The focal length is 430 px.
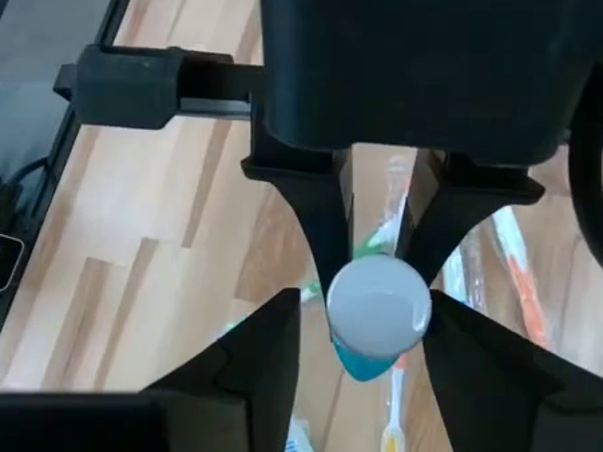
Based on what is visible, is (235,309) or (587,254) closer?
(587,254)

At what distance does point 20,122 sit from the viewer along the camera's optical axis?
1.980 feet

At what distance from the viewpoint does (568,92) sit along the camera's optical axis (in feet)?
0.188

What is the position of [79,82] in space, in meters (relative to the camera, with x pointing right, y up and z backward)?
(-0.060, 0.039, -0.120)

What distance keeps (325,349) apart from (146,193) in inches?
7.35

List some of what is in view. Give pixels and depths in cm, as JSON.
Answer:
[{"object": "cap", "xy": [380, 308], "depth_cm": 9.1}]

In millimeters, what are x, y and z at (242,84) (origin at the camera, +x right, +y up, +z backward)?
(-18, 43, -134)

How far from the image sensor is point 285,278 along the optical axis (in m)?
0.300

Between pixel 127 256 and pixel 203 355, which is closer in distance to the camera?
pixel 203 355

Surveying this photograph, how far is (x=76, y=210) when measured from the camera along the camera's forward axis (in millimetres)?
364

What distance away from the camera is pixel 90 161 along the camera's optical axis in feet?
1.222

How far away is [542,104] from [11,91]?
734 millimetres

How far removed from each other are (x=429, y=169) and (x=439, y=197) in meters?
0.016

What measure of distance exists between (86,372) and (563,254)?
1.107 ft

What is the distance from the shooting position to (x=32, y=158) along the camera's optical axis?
39.3cm

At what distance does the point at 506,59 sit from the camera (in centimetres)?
5.5

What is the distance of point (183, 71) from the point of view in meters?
0.123
